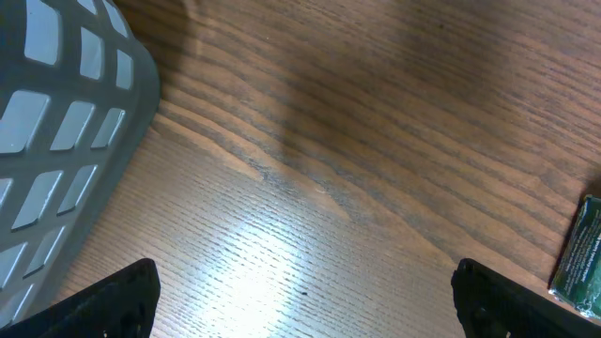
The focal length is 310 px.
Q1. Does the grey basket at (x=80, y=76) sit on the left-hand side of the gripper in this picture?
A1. Yes.

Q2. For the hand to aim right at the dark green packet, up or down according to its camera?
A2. Head down to aim at the dark green packet.

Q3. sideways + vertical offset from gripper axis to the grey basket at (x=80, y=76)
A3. It's 9cm to the left and 5cm up in the gripper's frame.

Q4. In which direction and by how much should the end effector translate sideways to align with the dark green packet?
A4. Best guess: 16cm to the right.

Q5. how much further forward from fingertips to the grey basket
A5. 5cm forward.

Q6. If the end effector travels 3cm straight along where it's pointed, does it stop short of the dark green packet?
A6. Yes.

